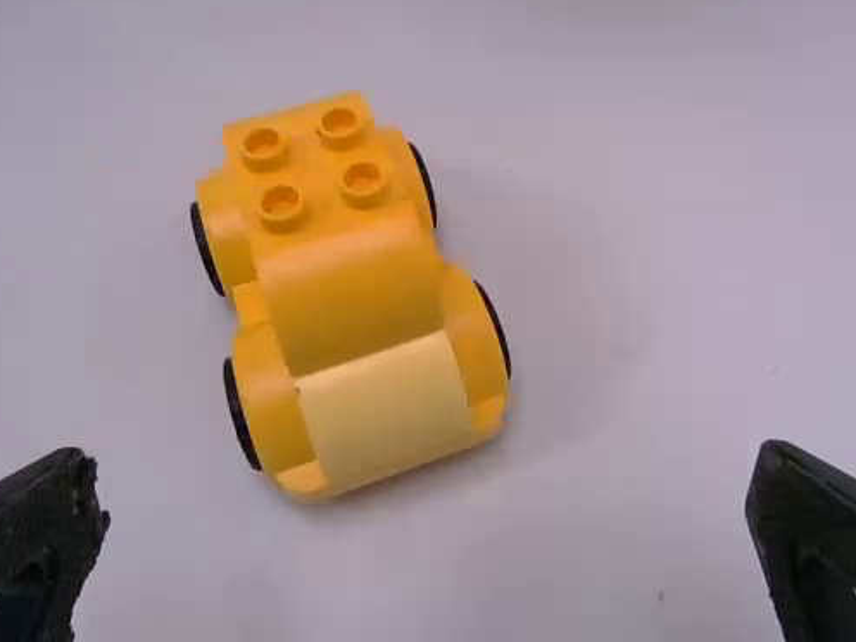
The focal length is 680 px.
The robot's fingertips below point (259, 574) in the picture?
No.
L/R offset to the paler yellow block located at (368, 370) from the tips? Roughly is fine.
Left 0.01 m.
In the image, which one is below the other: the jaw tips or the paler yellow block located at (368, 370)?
The jaw tips.
